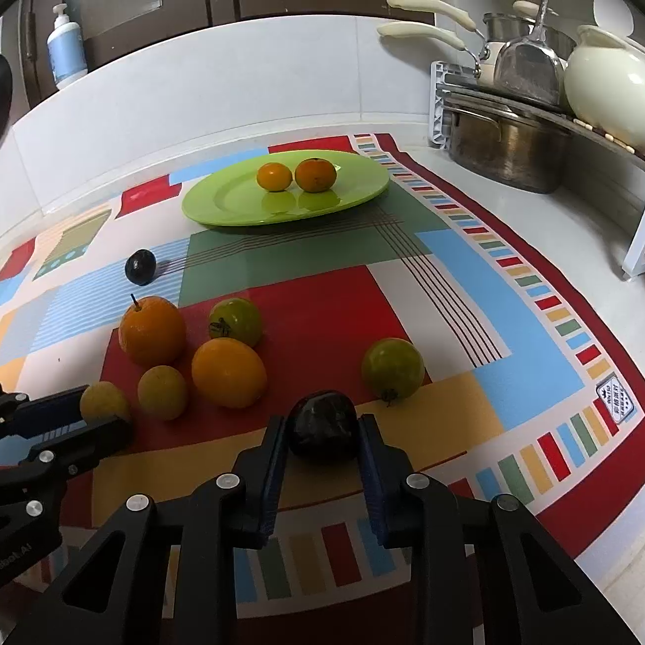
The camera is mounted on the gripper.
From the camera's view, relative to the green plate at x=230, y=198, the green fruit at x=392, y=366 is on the right.
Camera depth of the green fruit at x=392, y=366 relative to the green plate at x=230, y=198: closer.
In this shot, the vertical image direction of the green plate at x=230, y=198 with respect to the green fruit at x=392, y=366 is up.
